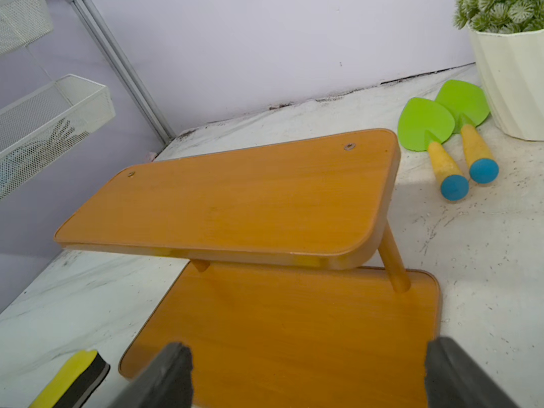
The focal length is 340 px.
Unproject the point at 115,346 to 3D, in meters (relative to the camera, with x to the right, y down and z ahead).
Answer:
(-0.169, 0.143, 0.413)

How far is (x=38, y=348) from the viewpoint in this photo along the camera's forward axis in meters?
0.481

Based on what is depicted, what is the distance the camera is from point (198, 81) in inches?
30.64

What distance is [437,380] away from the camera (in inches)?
3.52

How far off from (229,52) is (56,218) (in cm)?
47.7

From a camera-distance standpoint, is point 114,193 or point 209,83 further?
point 209,83

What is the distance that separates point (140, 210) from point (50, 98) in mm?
582

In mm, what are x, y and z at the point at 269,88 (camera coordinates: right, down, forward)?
(-2, -231, 702)

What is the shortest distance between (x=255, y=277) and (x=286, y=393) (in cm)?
12.2

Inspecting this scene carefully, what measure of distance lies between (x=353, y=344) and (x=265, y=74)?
0.547 m

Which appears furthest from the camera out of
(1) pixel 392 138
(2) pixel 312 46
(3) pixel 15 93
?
(3) pixel 15 93

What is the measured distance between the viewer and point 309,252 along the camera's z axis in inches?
6.37

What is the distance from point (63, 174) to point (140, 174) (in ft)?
1.724

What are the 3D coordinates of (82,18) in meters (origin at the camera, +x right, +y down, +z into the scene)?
(-0.427, -0.397, 0.778)

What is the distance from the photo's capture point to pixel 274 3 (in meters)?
0.577

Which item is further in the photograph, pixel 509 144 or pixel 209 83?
pixel 209 83

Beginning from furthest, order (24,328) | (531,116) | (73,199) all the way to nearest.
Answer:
(73,199) → (24,328) → (531,116)

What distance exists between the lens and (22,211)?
707 mm

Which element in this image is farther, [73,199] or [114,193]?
[73,199]

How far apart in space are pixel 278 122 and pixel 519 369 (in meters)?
0.537

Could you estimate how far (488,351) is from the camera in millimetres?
229

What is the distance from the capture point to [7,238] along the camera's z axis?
68.8cm

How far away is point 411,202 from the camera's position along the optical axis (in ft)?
1.167
